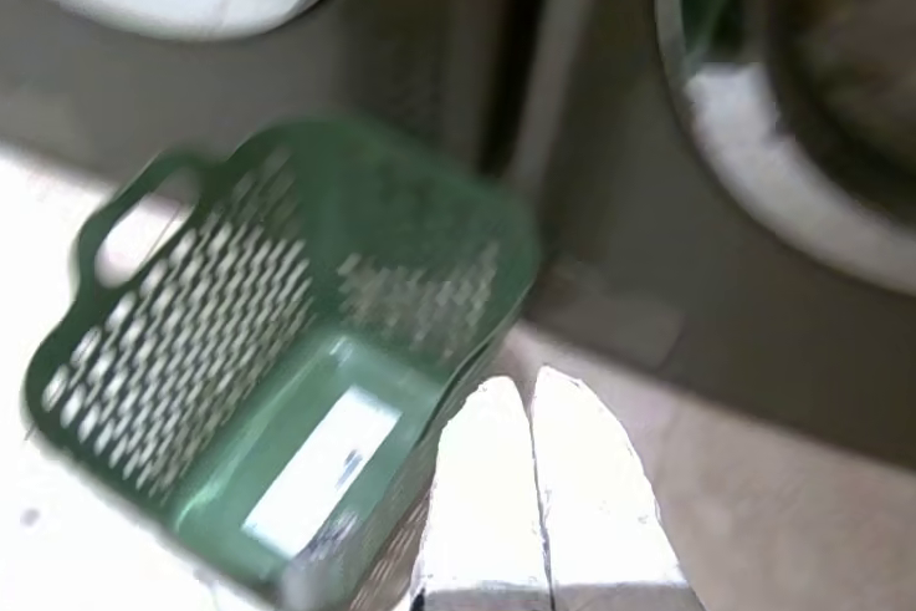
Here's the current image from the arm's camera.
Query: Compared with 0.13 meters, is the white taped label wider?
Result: no
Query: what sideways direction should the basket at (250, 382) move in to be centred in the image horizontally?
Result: right
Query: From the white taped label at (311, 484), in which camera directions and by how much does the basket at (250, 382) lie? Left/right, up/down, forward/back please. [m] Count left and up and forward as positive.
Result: (0.066, 0.113, -0.008)
